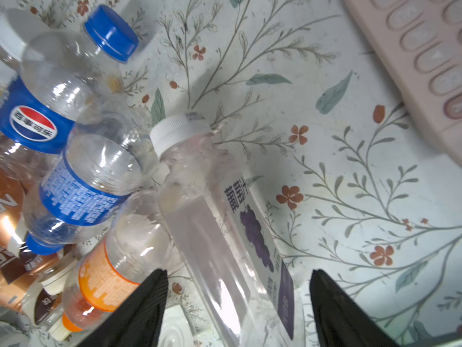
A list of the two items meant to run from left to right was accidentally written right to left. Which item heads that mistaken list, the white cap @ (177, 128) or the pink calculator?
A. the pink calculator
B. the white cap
A
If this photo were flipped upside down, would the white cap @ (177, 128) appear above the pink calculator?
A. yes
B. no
A
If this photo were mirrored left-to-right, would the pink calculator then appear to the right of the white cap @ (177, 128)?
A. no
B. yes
A
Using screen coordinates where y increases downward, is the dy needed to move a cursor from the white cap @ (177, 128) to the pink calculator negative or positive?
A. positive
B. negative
B
